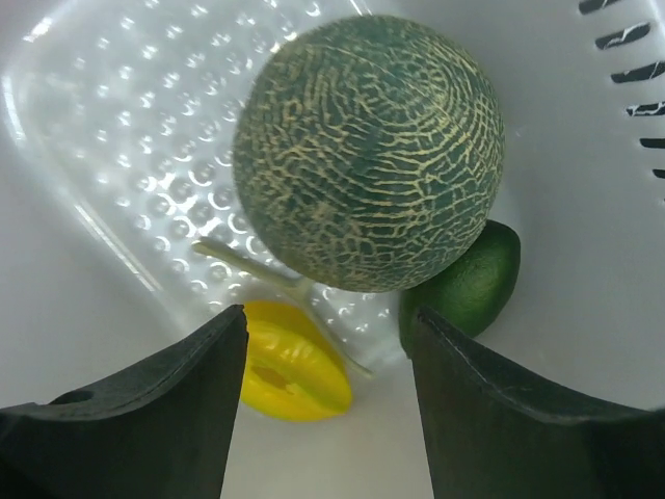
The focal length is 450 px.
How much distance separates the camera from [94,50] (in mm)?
247

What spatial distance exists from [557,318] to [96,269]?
0.870 feet

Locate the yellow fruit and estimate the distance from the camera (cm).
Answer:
[293,365], 25.8 cm

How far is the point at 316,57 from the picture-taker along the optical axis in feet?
0.527

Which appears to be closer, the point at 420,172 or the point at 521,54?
the point at 420,172

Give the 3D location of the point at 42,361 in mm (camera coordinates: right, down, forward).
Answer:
(-138, 53, 212)

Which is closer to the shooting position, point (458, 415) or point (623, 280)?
point (458, 415)

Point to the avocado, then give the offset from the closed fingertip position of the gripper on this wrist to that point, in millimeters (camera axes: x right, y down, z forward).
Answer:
[470, 286], offset (75, -1, 89)

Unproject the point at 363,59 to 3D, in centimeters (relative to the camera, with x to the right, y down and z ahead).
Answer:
(1.1, -6.6, 15.7)

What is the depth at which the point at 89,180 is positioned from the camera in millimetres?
268

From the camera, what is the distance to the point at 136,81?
252mm

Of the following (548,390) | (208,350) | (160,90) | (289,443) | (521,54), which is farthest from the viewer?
(289,443)

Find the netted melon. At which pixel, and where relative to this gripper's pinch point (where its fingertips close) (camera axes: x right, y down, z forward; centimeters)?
(370, 151), offset (1.4, -5.3, 0.2)

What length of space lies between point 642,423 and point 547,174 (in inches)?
7.91

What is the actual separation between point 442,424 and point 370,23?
0.141 m

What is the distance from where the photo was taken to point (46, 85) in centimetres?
25.1

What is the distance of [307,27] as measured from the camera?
0.247m

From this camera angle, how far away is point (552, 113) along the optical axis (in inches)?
7.26

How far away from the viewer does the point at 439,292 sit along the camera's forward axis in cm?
24.6

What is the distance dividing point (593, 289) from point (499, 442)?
0.176 m
